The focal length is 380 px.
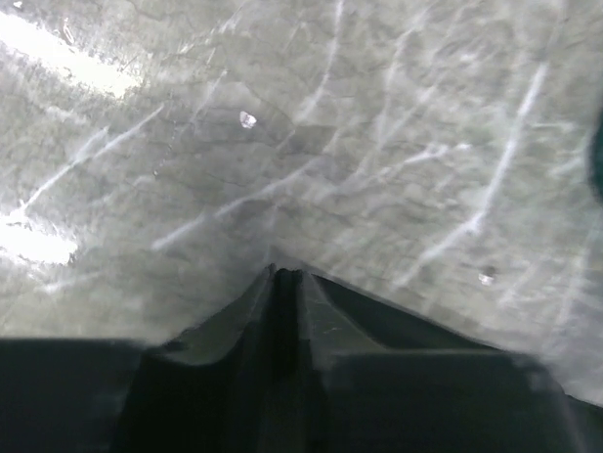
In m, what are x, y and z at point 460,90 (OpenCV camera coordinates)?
(0.082, -0.070, 0.197)

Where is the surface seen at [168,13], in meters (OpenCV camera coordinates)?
(-0.049, -0.079, 0.141)

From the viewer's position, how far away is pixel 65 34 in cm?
13.2

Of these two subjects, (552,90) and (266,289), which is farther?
(552,90)

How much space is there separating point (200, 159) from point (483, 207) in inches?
6.41

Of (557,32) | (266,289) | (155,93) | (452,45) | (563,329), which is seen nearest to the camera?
(266,289)

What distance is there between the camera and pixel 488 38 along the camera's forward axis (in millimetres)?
195

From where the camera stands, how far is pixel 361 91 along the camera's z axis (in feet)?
0.581

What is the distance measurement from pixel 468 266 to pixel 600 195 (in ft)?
0.372

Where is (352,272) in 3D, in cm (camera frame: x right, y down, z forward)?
(2.7, 2.4, 20.1)

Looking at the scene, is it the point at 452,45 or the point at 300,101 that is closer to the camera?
the point at 300,101

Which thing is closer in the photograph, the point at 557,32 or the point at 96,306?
the point at 96,306

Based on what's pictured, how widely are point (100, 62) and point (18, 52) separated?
0.025 metres

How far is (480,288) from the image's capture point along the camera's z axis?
0.240 m

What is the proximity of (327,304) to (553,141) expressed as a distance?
0.206 metres

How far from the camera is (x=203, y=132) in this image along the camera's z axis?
156 millimetres

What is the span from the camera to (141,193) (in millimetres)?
154

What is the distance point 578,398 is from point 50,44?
1.377 feet

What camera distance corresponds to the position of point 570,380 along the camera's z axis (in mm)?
306

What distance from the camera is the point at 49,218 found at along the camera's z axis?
0.144m

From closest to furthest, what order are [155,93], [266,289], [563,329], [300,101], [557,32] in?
[266,289]
[155,93]
[300,101]
[557,32]
[563,329]

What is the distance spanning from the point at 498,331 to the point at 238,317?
22.7 cm

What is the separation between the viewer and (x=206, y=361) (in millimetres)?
61
